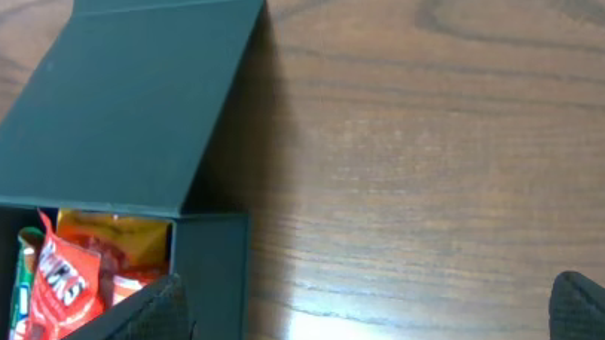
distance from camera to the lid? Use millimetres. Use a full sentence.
From the lens, the lid is about 333 mm away.

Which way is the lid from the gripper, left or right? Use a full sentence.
With respect to the fingers, the lid is located on the left.

